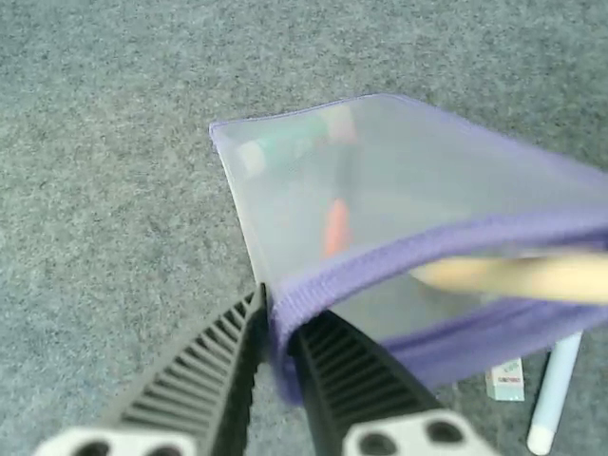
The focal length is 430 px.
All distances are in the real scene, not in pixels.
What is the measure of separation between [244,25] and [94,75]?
0.116 m

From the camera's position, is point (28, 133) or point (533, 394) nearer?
point (533, 394)

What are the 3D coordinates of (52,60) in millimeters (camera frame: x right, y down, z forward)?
(-185, -125, 319)

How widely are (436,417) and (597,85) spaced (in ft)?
1.017

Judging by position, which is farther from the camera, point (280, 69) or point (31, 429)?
point (280, 69)

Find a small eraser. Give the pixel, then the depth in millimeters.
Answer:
[505, 380], 243 millimeters

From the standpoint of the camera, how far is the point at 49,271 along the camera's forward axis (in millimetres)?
280

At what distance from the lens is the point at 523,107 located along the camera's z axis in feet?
0.959

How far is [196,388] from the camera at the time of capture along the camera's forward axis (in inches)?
3.44

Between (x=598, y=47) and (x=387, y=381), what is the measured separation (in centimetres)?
32.6

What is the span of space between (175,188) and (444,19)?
227 millimetres

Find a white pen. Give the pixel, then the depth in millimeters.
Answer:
(556,395), 246 millimeters

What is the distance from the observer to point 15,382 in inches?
10.44

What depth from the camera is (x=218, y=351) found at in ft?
0.321

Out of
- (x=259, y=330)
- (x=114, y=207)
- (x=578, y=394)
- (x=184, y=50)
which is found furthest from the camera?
(x=184, y=50)

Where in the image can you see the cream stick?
(518, 275)

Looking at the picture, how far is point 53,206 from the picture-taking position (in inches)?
11.46

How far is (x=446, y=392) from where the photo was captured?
0.834 feet

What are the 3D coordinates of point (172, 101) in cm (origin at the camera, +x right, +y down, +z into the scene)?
(-9.3, -9.1, 30.7)

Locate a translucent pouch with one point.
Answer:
(399, 181)

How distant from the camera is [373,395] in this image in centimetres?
8.6
